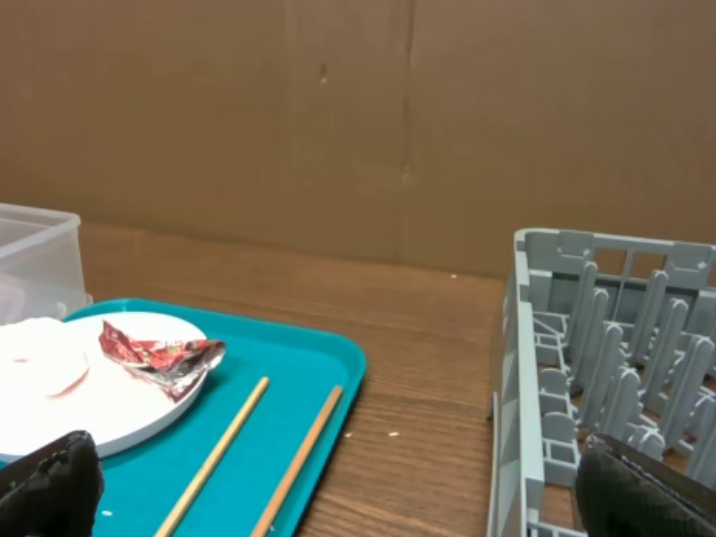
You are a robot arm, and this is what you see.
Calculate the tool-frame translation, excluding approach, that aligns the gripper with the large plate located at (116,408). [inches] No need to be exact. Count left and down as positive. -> (7, 7)
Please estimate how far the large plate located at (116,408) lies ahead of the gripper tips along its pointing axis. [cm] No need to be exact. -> 23
